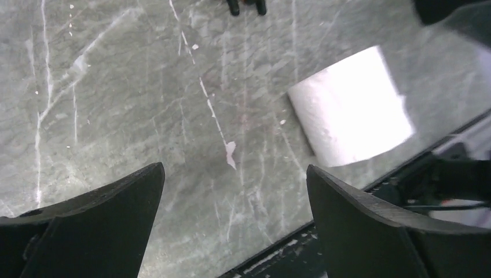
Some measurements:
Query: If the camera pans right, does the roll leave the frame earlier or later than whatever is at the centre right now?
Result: Later
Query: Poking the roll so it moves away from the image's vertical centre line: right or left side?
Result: Left
